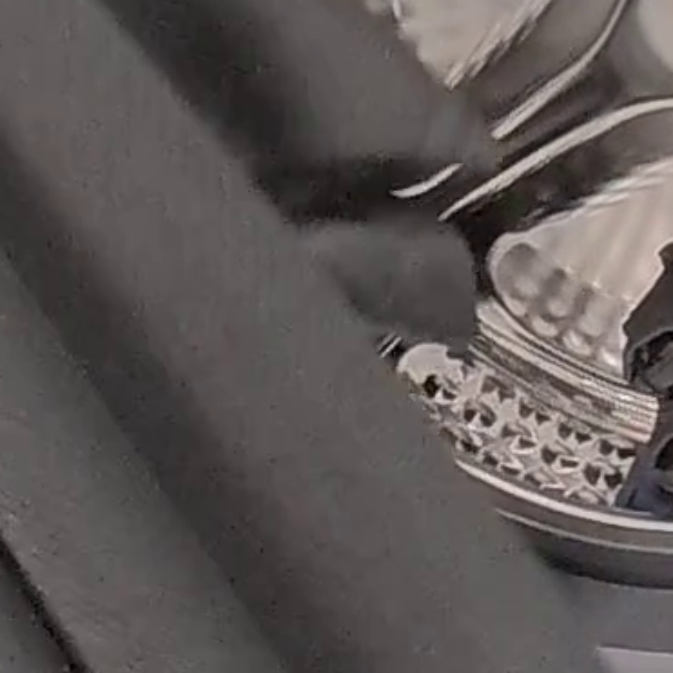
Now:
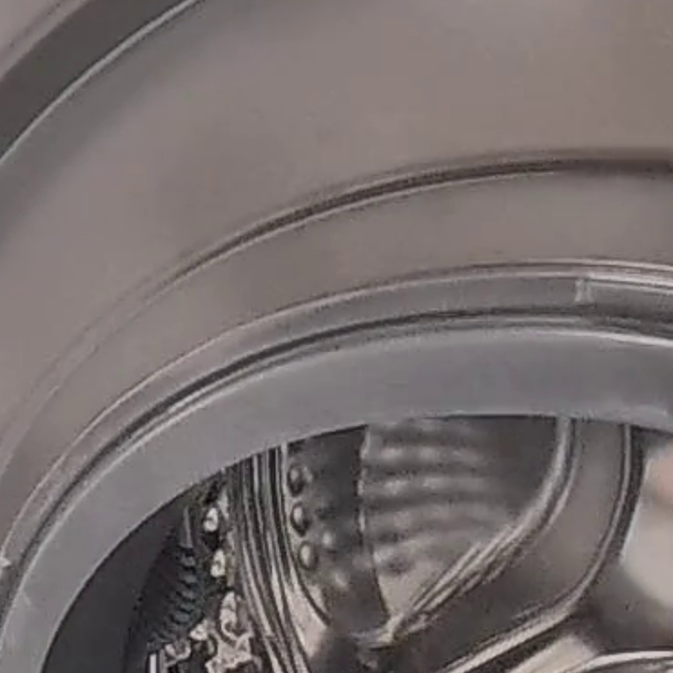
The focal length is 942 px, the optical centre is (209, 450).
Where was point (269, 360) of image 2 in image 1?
out of view
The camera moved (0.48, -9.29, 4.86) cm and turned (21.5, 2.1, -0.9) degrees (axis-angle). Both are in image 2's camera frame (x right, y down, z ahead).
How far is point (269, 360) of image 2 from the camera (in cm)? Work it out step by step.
Same point in image 1: out of view, so can't triangulate
Depth by eye ≈ 16.4 cm
